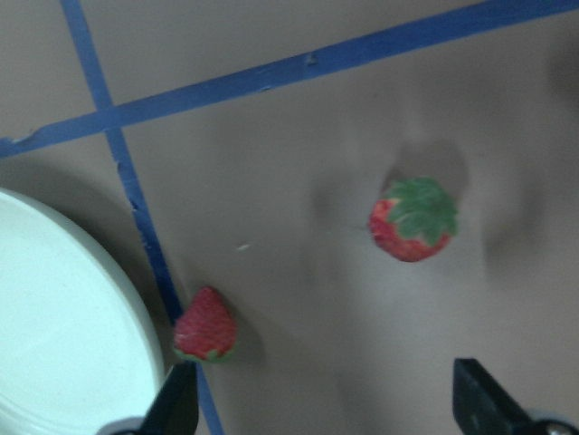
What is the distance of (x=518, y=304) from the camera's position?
0.179 meters

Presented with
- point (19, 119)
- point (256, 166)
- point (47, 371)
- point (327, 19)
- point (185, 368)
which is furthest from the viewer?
point (47, 371)

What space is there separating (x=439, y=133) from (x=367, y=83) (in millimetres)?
34

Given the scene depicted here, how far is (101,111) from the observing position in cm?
19.7

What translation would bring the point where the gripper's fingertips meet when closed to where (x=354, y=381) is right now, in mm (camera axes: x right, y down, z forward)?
(20, 25, 54)

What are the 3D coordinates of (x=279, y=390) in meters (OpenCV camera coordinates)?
(-0.006, 0.093, 0.229)

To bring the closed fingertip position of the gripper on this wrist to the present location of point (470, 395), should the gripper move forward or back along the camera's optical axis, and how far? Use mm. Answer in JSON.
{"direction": "back", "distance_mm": 29}

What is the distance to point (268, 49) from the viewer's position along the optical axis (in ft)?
0.552

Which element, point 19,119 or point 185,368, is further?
point 19,119

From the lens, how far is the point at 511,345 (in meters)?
0.186

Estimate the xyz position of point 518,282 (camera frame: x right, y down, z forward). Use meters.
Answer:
(0.096, 0.027, 0.176)

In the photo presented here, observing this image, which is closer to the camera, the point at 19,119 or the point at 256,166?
the point at 256,166

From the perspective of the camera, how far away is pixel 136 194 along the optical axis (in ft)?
0.680

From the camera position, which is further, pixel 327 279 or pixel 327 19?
pixel 327 279

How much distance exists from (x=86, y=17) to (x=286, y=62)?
0.092 meters

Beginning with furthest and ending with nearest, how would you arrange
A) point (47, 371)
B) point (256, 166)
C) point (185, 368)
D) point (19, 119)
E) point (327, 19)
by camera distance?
point (47, 371) → point (19, 119) → point (256, 166) → point (327, 19) → point (185, 368)

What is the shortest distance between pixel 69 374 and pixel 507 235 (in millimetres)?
257

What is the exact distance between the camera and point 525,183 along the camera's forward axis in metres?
0.162

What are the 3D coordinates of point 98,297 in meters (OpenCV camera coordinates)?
(-0.105, 0.043, 0.228)

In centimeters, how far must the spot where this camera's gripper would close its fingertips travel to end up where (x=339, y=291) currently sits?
4.6

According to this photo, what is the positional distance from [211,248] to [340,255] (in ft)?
0.211

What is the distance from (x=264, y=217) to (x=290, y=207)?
14mm

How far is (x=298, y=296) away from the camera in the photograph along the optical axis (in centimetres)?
20.5

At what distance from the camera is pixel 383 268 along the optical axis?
7.44 inches

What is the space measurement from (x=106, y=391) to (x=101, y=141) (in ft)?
0.497

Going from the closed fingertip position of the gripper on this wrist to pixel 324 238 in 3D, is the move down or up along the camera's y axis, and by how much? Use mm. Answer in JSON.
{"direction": "up", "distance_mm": 49}

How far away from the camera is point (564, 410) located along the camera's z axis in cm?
19.1
